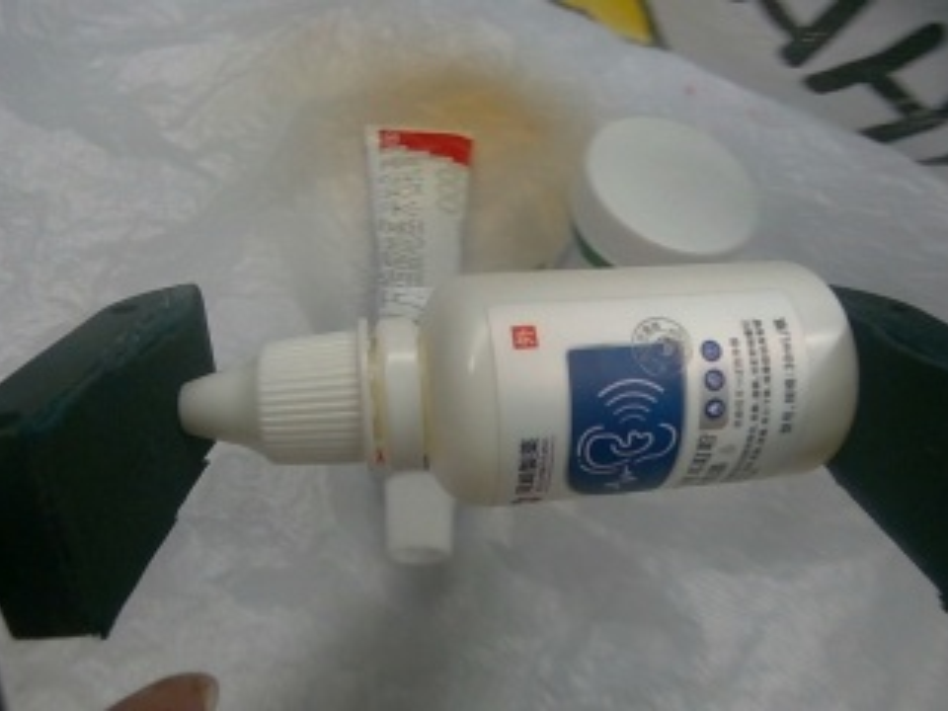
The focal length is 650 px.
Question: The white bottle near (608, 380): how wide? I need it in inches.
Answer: 1.1 inches.

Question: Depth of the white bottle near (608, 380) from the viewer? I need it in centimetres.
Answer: 7.1 centimetres.

